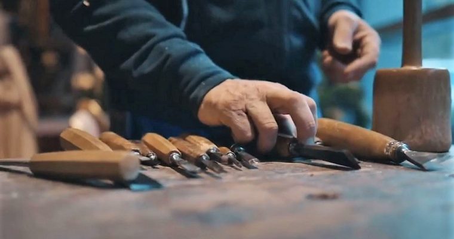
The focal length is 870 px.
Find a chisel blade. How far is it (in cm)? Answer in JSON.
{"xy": [327, 155], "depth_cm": 99.4}
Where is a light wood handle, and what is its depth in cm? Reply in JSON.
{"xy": [87, 165], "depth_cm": 87.1}
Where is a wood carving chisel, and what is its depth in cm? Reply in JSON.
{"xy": [370, 143], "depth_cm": 104.6}
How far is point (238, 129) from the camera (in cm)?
102.2
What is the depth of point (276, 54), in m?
1.279
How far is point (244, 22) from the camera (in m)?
1.251
